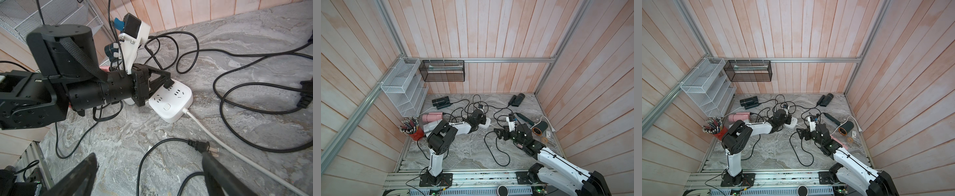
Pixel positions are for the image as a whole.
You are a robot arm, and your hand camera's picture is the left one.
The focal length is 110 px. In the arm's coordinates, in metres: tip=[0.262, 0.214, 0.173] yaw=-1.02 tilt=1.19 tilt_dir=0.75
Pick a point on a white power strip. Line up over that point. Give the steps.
White power strip: at (170, 105)
Going straight down, the gripper lands at: (188, 177)
Error right in the image ≈ -0.009 m
Error up in the image ≈ 0.134 m
Image right, in the arm's axes = (cos(yaw), sin(yaw)) = (cos(-1.02), sin(-1.02)) = (0.523, -0.852)
Image up, in the arm's axes = (-sin(yaw), cos(yaw)) = (0.852, 0.523)
Move = error right · image right + error up · image up = -0.009 · (0.523, -0.852) + 0.134 · (0.852, 0.523) = (0.109, 0.078) m
Goal = tip + move = (0.262, 0.214) + (0.109, 0.078) = (0.371, 0.292) m
Distance to move = √(0.109² + 0.078²) = 0.134 m
Lined up before the move (within 0.02 m)? 0.134 ≥ 0.02, so no
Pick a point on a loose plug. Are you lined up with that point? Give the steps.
Loose plug: at (201, 147)
Going straight down, the gripper lands at: (188, 177)
Error right in the image ≈ 0.035 m
Error up in the image ≈ 0.040 m
Image right, in the arm's axes = (cos(yaw), sin(yaw)) = (cos(-1.02), sin(-1.02)) = (0.523, -0.852)
Image up, in the arm's axes = (-sin(yaw), cos(yaw)) = (0.852, 0.523)
Move = error right · image right + error up · image up = 0.035 · (0.523, -0.852) + 0.040 · (0.852, 0.523) = (0.052, -0.009) m
Goal = tip + move = (0.262, 0.214) + (0.052, -0.009) = (0.314, 0.205) m
Distance to move = √(0.052² + (-0.009)²) = 0.053 m
Lined up (within 0.02 m)? 0.053 ≥ 0.02, so no
